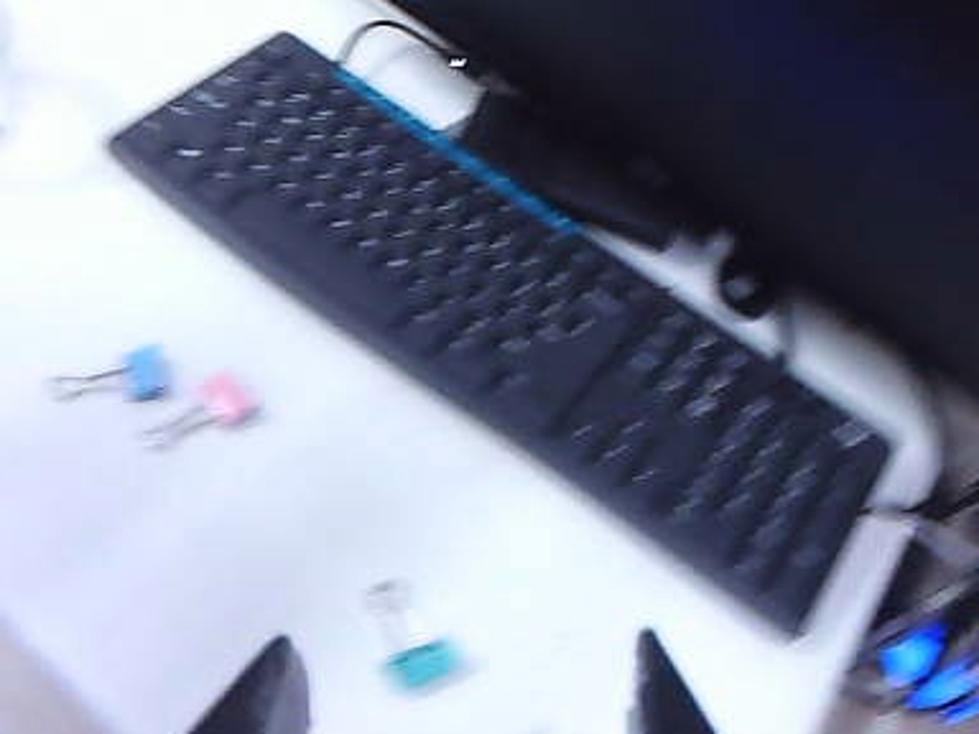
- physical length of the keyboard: 17 inches
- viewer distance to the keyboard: 25 inches
